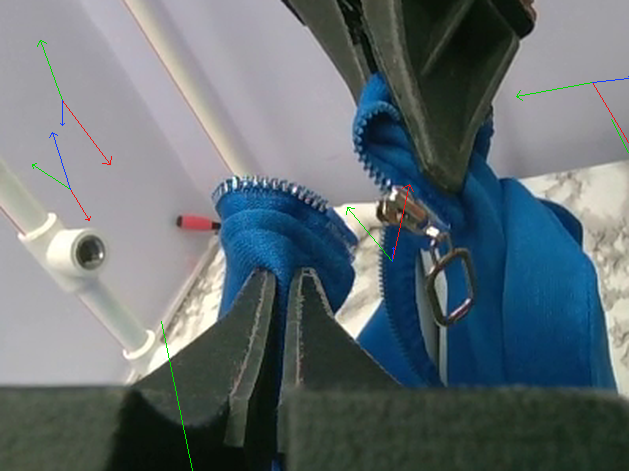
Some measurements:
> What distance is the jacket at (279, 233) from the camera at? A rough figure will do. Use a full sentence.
The distance between the camera and the jacket at (279, 233) comes out to 15 centimeters.
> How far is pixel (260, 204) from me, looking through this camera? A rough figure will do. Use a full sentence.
The estimated depth of pixel (260, 204) from the camera is 15 centimeters.
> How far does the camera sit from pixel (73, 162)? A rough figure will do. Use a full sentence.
The range from the camera to pixel (73, 162) is 83 centimeters.
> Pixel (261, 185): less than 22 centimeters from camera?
Yes
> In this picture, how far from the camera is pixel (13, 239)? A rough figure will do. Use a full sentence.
Seen from the camera, pixel (13, 239) lies at a depth of 74 centimeters.
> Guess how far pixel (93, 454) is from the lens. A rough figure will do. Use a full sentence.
Relative to the camera, pixel (93, 454) sits at a depth of 3 centimeters.
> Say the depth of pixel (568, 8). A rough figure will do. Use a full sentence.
Pixel (568, 8) has a depth from the camera of 70 centimeters.
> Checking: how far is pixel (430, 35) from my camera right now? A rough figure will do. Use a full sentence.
The depth of pixel (430, 35) is 20 centimeters.
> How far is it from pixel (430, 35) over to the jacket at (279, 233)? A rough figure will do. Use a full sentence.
The distance from pixel (430, 35) to the jacket at (279, 233) is 9 centimeters.
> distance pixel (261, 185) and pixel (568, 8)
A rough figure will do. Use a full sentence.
The direct distance between pixel (261, 185) and pixel (568, 8) works out to 68 centimeters.
